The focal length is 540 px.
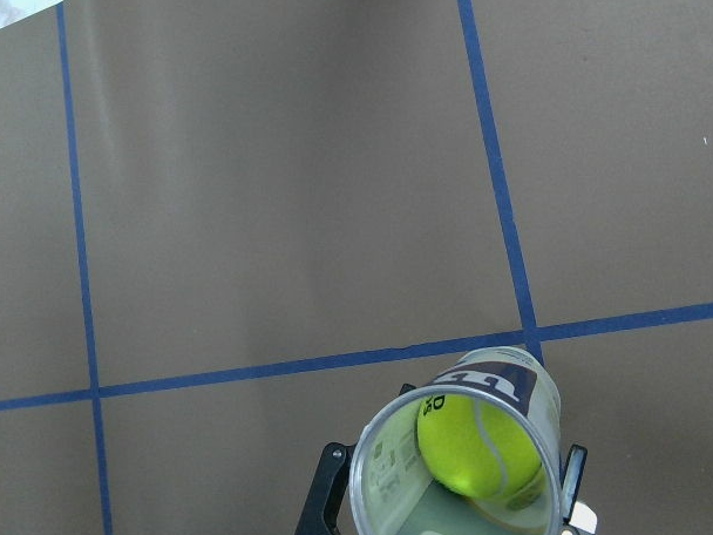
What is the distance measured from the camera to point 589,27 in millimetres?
382

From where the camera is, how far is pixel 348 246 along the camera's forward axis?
43.7 centimetres

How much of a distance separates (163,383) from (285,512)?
0.159 m

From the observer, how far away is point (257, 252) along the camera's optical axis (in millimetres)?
465

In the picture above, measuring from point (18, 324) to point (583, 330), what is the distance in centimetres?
53.6

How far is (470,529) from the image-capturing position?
0.225 m

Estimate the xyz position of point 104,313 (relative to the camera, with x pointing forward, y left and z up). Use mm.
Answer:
(519, 240, -44)

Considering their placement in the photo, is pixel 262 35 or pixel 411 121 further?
pixel 262 35

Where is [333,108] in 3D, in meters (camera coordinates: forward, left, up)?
(0.448, 0.019, 0.132)

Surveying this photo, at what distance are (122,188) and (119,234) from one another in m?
0.044

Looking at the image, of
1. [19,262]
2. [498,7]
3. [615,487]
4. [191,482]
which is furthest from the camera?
[19,262]

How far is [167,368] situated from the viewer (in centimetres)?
49.1

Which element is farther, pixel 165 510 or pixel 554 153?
pixel 165 510

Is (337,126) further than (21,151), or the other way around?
(21,151)

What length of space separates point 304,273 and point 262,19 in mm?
228

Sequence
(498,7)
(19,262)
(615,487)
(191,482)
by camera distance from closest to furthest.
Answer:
1. (615,487)
2. (498,7)
3. (191,482)
4. (19,262)

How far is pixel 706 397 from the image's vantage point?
0.344 metres

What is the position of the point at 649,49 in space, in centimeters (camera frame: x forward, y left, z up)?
(36.8, -20.1, 14.9)

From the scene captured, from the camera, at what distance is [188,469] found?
0.477m

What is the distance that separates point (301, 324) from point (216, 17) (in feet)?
0.953

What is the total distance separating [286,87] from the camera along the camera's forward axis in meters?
0.464

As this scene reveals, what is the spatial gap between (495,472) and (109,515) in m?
0.418

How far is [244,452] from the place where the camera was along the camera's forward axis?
0.458 meters
